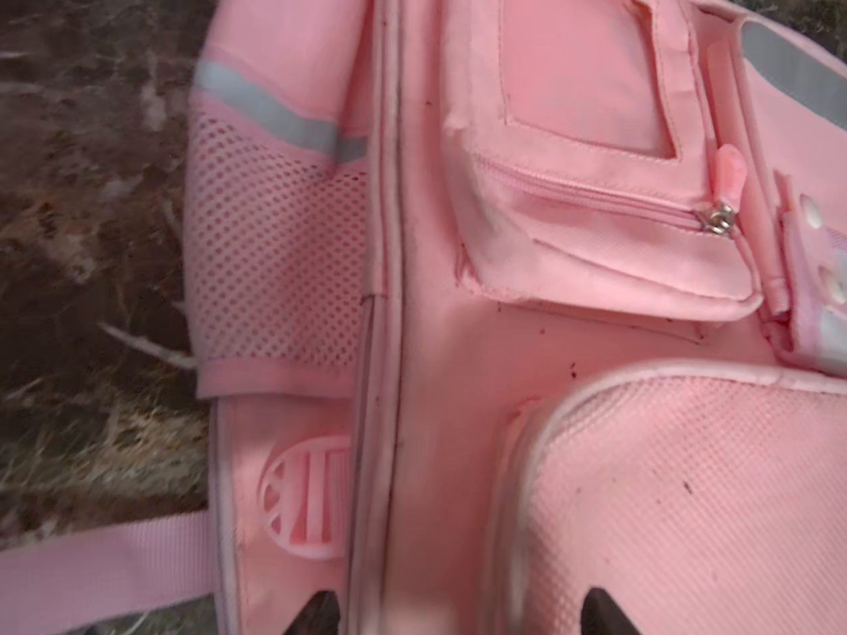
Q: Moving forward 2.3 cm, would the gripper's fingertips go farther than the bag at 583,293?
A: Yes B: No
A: B
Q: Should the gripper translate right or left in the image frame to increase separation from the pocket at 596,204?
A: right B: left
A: B
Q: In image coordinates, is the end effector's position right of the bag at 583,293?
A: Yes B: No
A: B
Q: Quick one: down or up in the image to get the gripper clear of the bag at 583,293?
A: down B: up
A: A
